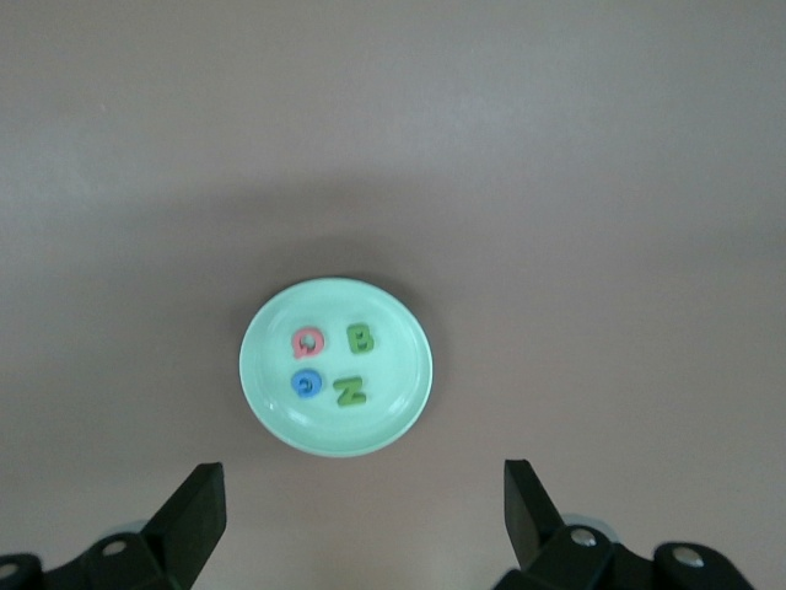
**Question:** left or right of the jaws: the pale green plate at pixel (393,333)
**Answer:** right

**Question:** What distance along the pointing axis separates the jaws from the pale green plate at pixel (393,333)?
**Answer:** 13.2 inches

